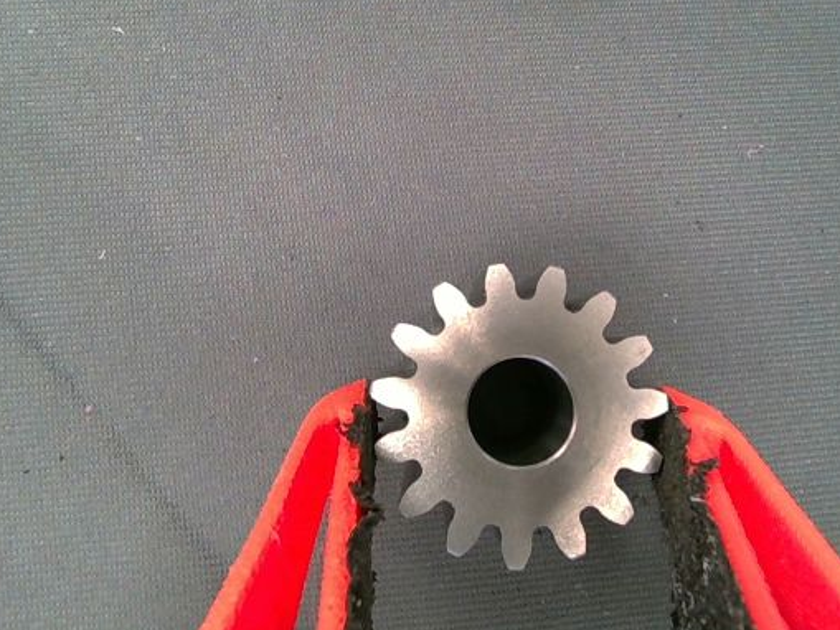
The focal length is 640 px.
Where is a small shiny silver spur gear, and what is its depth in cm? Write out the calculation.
Position in the image: (523, 408)
Opposite edges: (481, 305), (571, 558)
Span in the image = sqrt((571 - 481)^2 + (558 - 305)^2) = 269 px
Actual span ≈ 3.6 cm
Distance from the camera = focal length * actual span / span in the image = 640 * 3.6 / 269 = 8.6 cm
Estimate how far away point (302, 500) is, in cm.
7.4
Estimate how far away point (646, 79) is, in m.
0.124
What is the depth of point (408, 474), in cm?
10.3
